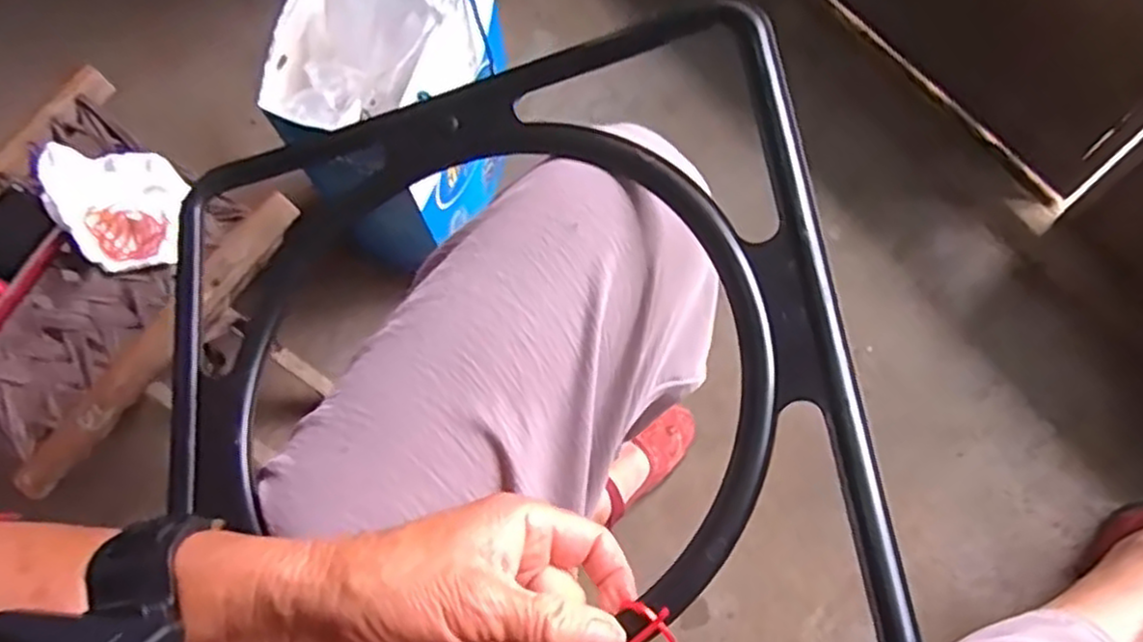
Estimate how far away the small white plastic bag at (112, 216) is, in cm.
57.7
